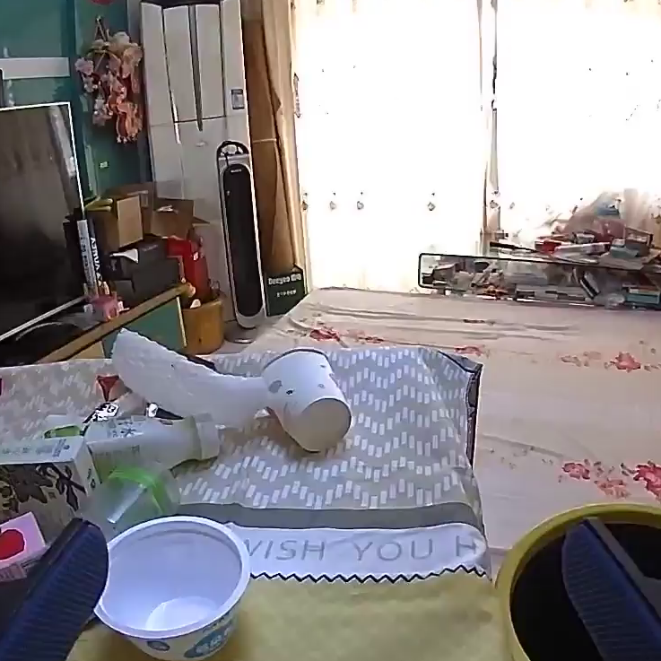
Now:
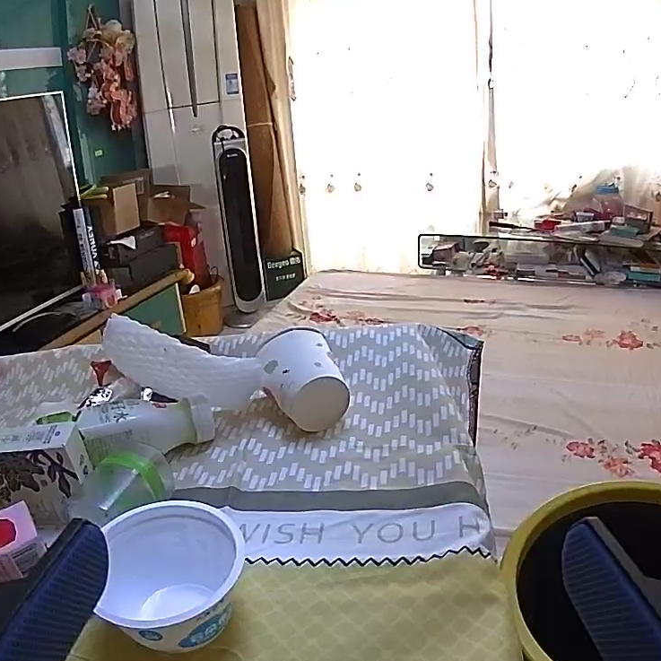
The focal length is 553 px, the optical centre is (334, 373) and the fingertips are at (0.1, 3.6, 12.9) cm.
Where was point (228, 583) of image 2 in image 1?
[234, 597]
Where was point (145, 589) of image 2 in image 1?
[152, 600]
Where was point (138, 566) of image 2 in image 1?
[145, 578]
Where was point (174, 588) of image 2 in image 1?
[180, 600]
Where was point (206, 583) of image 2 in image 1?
[212, 596]
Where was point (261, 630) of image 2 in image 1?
[264, 643]
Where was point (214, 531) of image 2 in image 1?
[220, 546]
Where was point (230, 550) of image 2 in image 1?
[235, 565]
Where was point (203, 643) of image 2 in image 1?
[208, 654]
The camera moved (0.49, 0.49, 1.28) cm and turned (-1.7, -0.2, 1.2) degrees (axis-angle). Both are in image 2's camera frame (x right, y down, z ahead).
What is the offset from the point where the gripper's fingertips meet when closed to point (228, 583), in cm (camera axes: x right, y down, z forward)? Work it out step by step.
Same point in image 1: (234, 597)
Lens distortion: large, but it has little effect on this depth
With the camera's turn undone = (234, 597) rotated by (1.7, 0.2, -1.2) degrees = (242, 580)
Parallax in x = 242 − 228 = 14 px
Pixels from centre = 242 − 334 = -92 px
Depth = (focal length × move right − pixels from centre × move ahead) ÷ parallax = (553 × 0.49 − (-92) × 1.28) ÷ 14 = (270.97 − (-117.76)) ÷ 14 = 388.73 ÷ 14 = 27.8 cm
Right of the camera ≈ -5.7 cm
Down from the camera ≈ 11.3 cm
Offset = (right, down, depth) − fingertips = (-5.7, 11.3, 27.8) − (0.1, 3.6, 12.9) = (-5.8, 7.7, 14.9) cm
Between the fingers? no
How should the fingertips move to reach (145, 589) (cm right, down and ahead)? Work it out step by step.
Same point in image 1: (152, 600)
Lens distortion: large, but it has little effect on this depth
With the camera's turn undone = (152, 600) rotated by (1.7, 0.2, -1.2) degrees = (161, 584)
Parallax in x = 161 − 145 = 16 px
Pixels from centre = 161 − 334 = -173 px
Depth = (focal length × move right − pixels from centre × move ahead) ÷ parallax = (553 × 0.49 − (-173) × 1.28) ÷ 16 = (270.97 − (-221.44)) ÷ 16 = 492.41 ÷ 16 = 30.8 cm
Right of the camera ≈ -11.6 cm
Down from the camera ≈ 13.3 cm
Offset = (right, down, depth) − fingertips = (-11.6, 13.3, 30.8) − (0.1, 3.6, 12.9) = (-11.7, 9.7, 17.9) cm
Between the fingers? no
